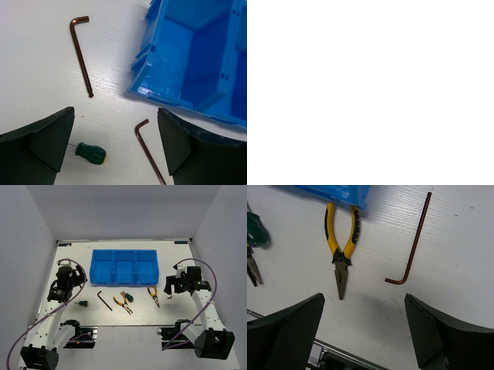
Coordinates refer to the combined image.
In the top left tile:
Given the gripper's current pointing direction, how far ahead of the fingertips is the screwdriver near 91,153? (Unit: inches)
0.5 inches
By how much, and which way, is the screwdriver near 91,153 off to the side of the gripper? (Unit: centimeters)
left: 5.0 centimeters
